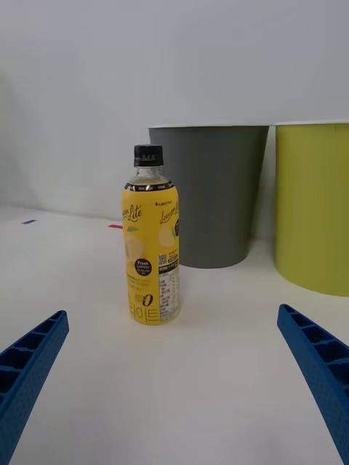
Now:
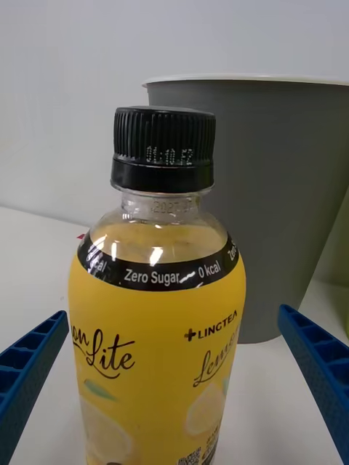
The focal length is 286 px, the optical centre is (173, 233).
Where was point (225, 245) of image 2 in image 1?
[167, 182]
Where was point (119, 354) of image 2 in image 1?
[137, 211]
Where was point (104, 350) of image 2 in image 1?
[133, 211]
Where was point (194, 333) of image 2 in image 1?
[157, 203]
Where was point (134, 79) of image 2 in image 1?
[142, 119]
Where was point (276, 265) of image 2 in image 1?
[219, 217]
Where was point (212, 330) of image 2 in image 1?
[163, 204]
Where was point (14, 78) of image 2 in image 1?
[63, 121]
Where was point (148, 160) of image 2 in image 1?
[143, 158]
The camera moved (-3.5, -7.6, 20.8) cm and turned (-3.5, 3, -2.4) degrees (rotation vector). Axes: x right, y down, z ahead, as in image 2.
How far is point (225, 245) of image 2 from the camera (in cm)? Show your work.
In image 1: (167, 182)
Lens distortion: small
With the camera's turn undone = (167, 182) rotated by (3.5, -3, 2.4) degrees = (154, 163)
Shift in y = 163 - 245 = -82 px
Pixels from centre = 163 - 233 = -70 px
Depth = (focal length * move down - pixels from centre * move ahead) / shift = (286 * (-7.6) - (-70) * 20.8) / (-82) = (-2173.6 - (-1456)) / (-82) = -717.6 / (-82) = 8.8 cm
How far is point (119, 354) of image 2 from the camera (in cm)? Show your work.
In image 1: (137, 211)
Lens distortion: small
With the camera's turn undone = (137, 211) rotated by (3.5, -3, 2.4) degrees = (123, 191)
Shift in y = 191 - 354 = -163 px
Pixels from centre = 191 - 233 = -42 px
Depth = (focal length * move down - pixels from centre * move ahead) / shift = (286 * (-7.6) - (-42) * 20.8) / (-163) = (-2173.6 - (-873.6)) / (-163) = -1300 / (-163) = 8.0 cm
